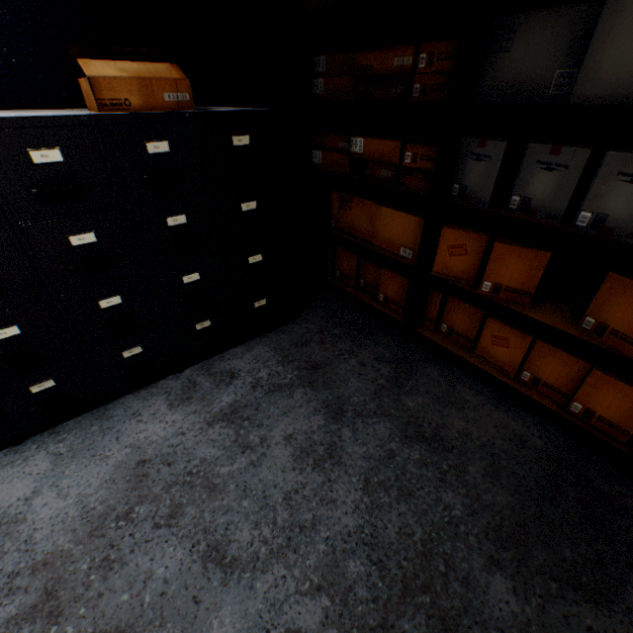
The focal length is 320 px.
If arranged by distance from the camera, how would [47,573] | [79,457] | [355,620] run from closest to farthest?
1. [355,620]
2. [47,573]
3. [79,457]

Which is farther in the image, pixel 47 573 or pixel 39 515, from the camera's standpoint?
pixel 39 515

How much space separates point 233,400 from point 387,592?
1095mm

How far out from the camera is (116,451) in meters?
1.52

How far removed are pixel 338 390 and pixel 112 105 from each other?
66.4 inches

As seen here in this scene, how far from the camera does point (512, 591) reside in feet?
3.57

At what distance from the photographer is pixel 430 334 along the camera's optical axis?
2.07m

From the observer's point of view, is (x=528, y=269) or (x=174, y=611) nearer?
(x=174, y=611)

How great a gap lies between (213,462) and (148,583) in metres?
0.46

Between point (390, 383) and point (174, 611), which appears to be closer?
point (174, 611)

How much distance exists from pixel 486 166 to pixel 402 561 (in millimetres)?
1675

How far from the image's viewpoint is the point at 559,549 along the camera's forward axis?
3.90 feet

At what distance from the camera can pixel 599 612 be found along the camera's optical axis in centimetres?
104

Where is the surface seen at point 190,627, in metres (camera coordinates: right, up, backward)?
(-0.40, -1.00, -1.01)

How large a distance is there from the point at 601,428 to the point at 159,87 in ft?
8.16

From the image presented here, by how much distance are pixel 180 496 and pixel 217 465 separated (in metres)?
0.18

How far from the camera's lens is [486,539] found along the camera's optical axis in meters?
1.21

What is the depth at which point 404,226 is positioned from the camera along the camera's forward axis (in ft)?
6.39

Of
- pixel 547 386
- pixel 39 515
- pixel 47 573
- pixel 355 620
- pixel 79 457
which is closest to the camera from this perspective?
pixel 355 620

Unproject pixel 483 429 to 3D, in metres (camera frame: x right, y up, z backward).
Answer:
(0.85, -0.58, -1.61)

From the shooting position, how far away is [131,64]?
1.32 metres

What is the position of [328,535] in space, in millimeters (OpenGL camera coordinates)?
(48, -848, -1226)

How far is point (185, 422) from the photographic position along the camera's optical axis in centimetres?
165
